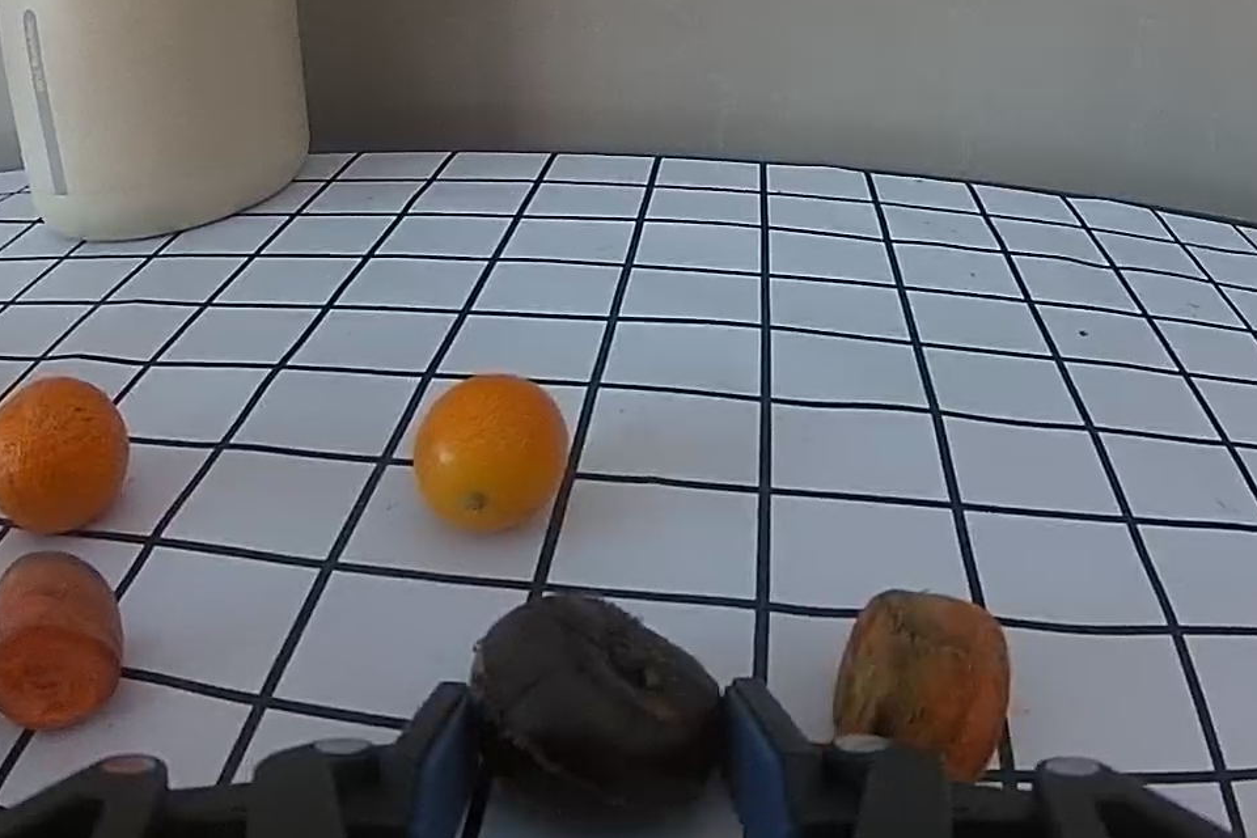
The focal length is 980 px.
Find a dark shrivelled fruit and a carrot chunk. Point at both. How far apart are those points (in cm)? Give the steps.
Dark shrivelled fruit: at (599, 720), depth: about 12.8 cm
Carrot chunk: at (51, 655), depth: about 16.1 cm
Offset in the image plane: about 10.3 cm
Depth offset = 16.1 - 12.8 = 3.3 cm
Straight-line distance = sqrt(offset in the image plane^2 + depth offset^2) = sqrt(10.3^2 + 3.3^2) = 10.8 cm
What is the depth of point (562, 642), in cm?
13.7
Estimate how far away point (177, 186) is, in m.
0.358
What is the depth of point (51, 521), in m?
0.210
